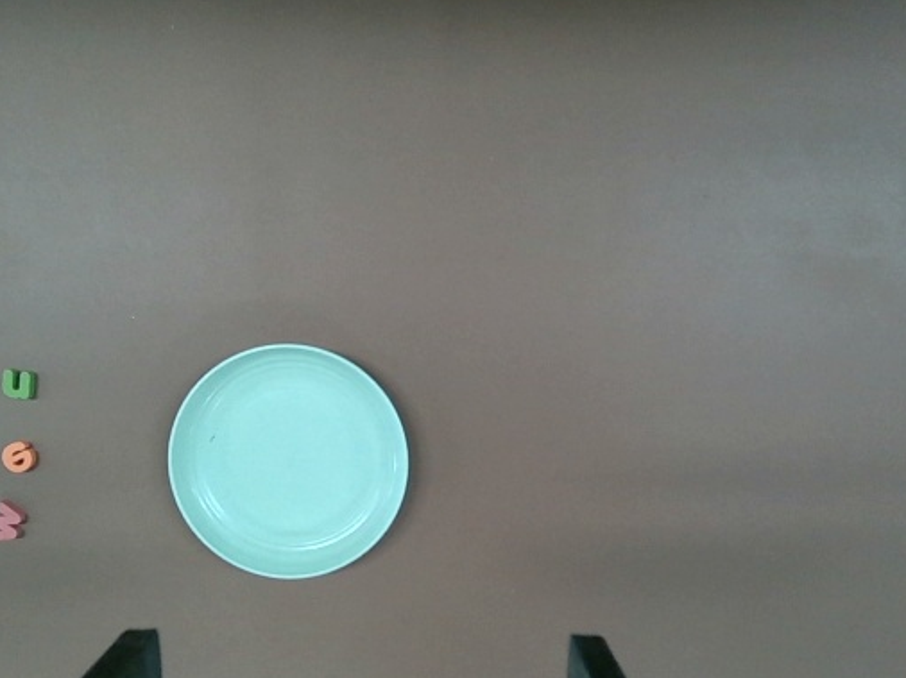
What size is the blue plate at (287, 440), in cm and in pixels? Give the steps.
Physical span ≈ 19.9 cm
Opposite edges: (169, 461), (407, 461)
Span in the image = 407 − 169 = 238 px
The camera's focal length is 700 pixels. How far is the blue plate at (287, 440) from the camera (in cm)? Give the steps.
Depth = focal length × physical span / span in the image = 700 × 19.9 / 238 = 58.5 cm
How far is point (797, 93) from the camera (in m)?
0.562
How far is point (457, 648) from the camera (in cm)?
62.0
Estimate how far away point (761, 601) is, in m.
0.614
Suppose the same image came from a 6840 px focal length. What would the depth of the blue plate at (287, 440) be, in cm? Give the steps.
Depth = focal length × physical span / span in the image = 6840 × 19.9 / 238 = 571.9 cm
